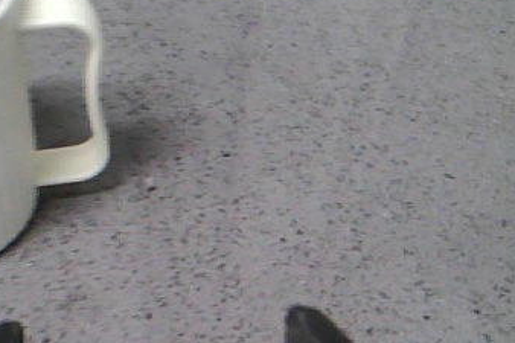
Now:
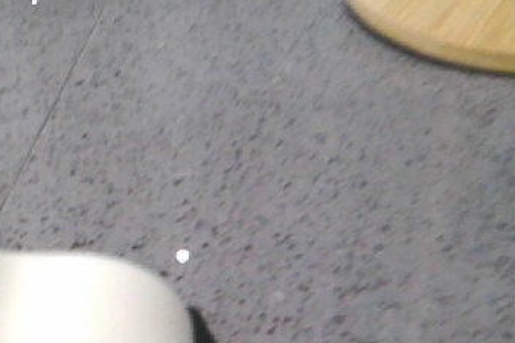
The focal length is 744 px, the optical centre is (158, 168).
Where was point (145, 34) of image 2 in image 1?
out of view
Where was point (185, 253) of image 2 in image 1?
out of view
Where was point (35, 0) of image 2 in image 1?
out of view
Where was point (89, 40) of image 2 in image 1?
out of view
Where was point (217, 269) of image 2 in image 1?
out of view
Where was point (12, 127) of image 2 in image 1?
out of view
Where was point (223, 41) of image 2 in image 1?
out of view
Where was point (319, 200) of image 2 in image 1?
out of view
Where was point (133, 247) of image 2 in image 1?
out of view
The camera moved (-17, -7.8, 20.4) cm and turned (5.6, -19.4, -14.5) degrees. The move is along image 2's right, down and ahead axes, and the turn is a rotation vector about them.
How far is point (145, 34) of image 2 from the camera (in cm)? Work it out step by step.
Same point in image 1: out of view, so can't triangulate
Depth ≈ 32.9 cm
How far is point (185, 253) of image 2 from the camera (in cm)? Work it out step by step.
Same point in image 1: out of view, so can't triangulate
Depth ≈ 21.8 cm
